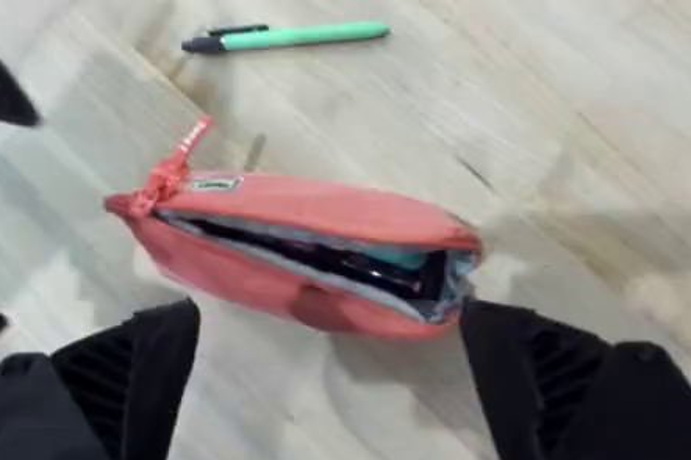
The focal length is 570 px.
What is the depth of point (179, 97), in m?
0.416
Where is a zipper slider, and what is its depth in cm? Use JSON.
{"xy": [168, 177], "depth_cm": 32.2}
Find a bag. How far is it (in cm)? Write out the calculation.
Location: (341, 257)
Edges: (262, 308), (312, 180)
Size in pixels = sqrt((312 - 262)^2 + (308 - 180)^2) = 137 px
Physical size: about 8.4 cm
Distance = focal length * physical size / size in pixels = 570 * 8.4 / 137 = 34.9 cm
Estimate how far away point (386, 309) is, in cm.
30.7
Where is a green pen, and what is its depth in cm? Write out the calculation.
Location: (244, 38)
Edges: (181, 44), (387, 25)
Size in pixels = sqrt((387 - 181)^2 + (44 - 25)^2) = 207 px
Physical size: about 14.5 cm
Distance = focal length * physical size / size in pixels = 570 * 14.5 / 207 = 39.9 cm
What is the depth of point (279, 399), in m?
0.411
